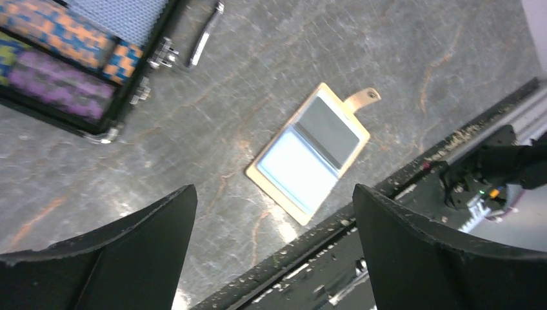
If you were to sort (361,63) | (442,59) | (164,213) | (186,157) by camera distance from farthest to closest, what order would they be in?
(442,59) > (361,63) > (186,157) > (164,213)

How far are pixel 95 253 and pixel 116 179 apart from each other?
0.804ft

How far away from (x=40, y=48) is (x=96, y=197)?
13.9 centimetres

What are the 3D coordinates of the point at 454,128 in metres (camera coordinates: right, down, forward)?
(0.293, -0.047, 0.461)

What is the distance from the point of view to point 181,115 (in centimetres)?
30.3

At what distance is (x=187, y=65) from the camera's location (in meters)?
0.305

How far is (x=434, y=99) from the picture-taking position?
445 millimetres

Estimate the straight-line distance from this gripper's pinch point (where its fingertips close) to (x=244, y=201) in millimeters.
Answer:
185

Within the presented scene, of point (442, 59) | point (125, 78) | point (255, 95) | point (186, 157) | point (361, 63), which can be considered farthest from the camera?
point (442, 59)

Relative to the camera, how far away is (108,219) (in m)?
0.276

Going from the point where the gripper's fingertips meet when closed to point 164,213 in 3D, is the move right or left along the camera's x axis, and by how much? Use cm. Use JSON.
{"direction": "left", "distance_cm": 4.1}

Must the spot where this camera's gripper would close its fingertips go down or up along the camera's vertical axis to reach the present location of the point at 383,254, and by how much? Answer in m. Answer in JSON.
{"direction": "down", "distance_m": 0.019}

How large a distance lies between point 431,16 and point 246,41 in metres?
0.319

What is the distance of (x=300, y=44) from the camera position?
0.358 meters

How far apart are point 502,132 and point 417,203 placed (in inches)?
9.08

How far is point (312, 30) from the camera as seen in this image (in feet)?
1.198

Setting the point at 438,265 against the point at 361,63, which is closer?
the point at 438,265

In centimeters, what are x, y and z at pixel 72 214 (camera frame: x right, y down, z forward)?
(-19.7, 5.6, 26.5)

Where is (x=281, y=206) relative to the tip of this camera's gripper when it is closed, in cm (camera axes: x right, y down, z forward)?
(0.6, 4.4, 19.4)

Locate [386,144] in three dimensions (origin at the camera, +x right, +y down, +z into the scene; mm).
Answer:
(157, -17, 407)

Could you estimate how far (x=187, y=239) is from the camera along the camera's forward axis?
131 mm

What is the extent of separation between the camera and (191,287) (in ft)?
0.997

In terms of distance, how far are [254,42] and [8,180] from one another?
279mm

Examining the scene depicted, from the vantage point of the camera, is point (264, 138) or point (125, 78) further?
point (264, 138)

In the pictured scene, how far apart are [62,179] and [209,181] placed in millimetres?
137

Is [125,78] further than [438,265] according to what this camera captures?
Yes

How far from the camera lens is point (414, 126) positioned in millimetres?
427
